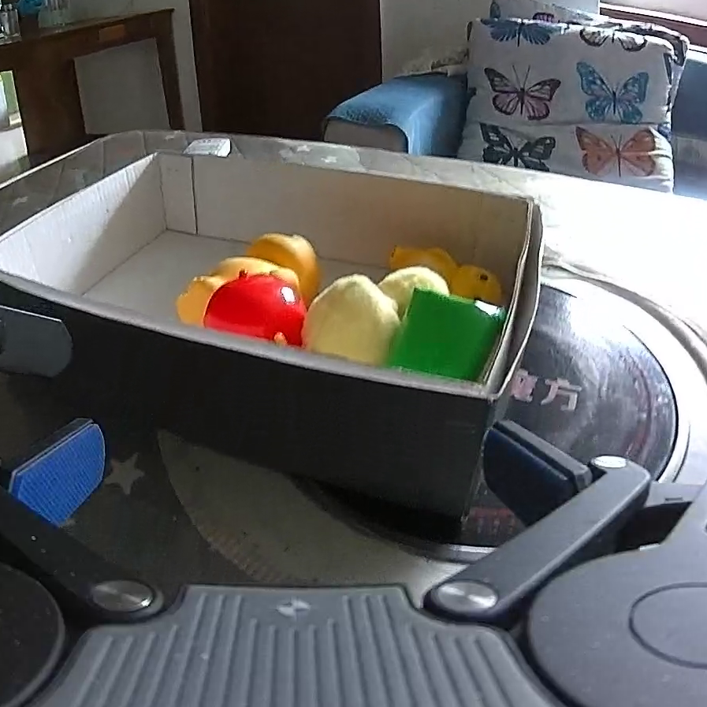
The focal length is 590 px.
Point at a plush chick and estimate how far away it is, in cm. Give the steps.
Position in the image: (352, 319)
Endpoints: (310, 306), (398, 328)
Apparent size = √((398 - 310)² + (328 - 306)²) = 91 px
Real size ≈ 4.0 cm
Depth = focal length × real size / apparent size = 590 × 4.0 / 91 = 25.9 cm
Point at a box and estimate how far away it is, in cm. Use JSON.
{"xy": [106, 262], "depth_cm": 40.4}
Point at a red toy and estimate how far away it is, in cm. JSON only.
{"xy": [251, 304], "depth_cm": 26.8}
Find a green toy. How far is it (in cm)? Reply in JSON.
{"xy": [448, 336], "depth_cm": 23.6}
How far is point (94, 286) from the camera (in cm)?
39.4
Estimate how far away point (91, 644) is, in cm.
4.7
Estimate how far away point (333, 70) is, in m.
2.28
